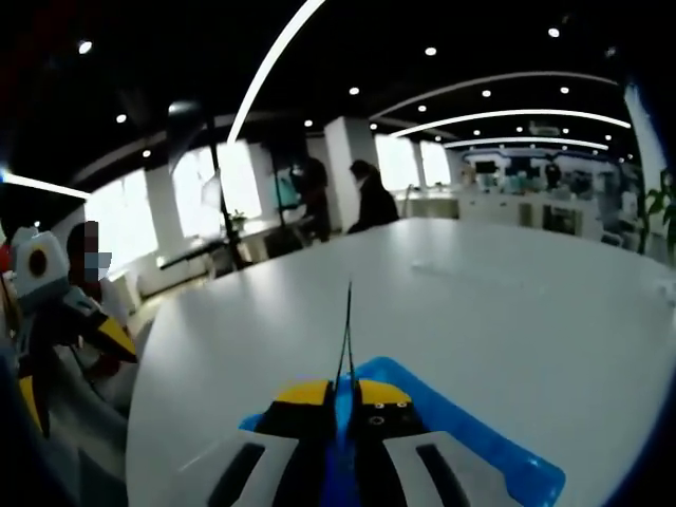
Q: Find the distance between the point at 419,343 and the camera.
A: 9.6 in, roughly.
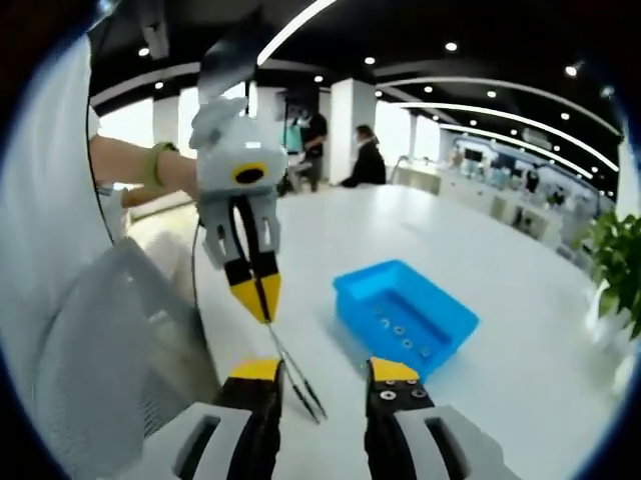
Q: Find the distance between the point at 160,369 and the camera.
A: 5.9 in, roughly.
